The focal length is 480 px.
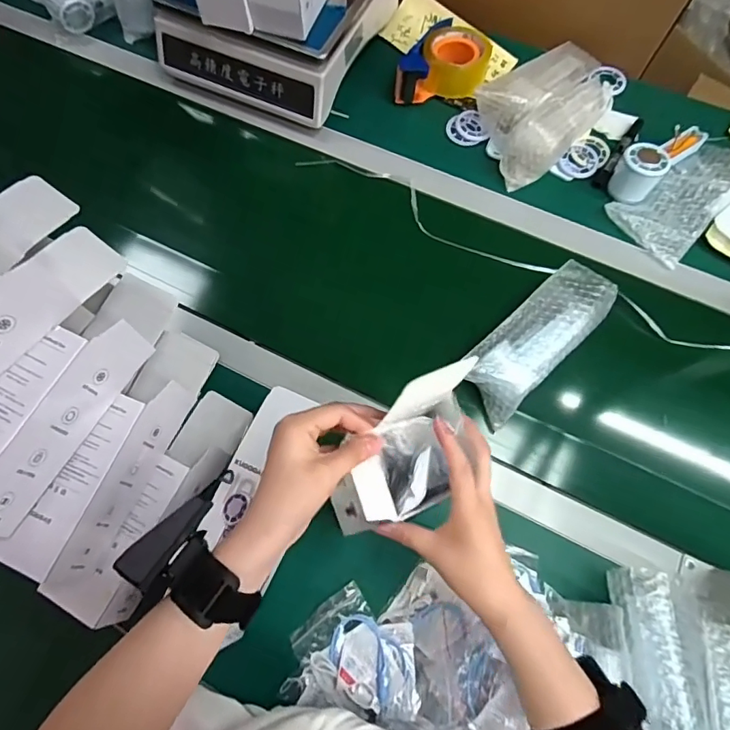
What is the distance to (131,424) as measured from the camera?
44.1 cm

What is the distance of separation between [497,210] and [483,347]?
0.232m

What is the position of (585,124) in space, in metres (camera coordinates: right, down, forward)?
(0.315, -0.347, 0.679)

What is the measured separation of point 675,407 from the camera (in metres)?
0.834

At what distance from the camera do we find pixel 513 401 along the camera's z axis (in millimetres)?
551

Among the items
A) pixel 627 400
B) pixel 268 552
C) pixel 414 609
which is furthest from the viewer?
pixel 627 400

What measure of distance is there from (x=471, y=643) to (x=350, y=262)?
540 mm

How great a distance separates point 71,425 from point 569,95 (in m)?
0.731

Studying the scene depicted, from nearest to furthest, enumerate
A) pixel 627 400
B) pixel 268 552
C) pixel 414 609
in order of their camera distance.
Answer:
pixel 268 552 < pixel 414 609 < pixel 627 400

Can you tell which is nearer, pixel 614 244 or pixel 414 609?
pixel 414 609

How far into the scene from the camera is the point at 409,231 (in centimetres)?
75.7

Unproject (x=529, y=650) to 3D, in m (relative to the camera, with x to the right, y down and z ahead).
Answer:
(0.113, 0.195, 0.348)

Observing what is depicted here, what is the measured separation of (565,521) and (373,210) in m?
0.508

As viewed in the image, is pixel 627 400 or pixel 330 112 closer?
pixel 330 112

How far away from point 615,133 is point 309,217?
47.4cm

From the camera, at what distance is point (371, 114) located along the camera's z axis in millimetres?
716

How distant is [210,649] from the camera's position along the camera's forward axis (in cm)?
33.2

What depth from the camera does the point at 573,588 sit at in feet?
1.771

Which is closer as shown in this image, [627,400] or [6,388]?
[6,388]

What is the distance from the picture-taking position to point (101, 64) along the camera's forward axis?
772 millimetres

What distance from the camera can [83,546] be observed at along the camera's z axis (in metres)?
0.427

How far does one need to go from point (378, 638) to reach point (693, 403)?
644 mm

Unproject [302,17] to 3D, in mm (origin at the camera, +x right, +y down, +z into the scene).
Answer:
(-79, -440, 575)
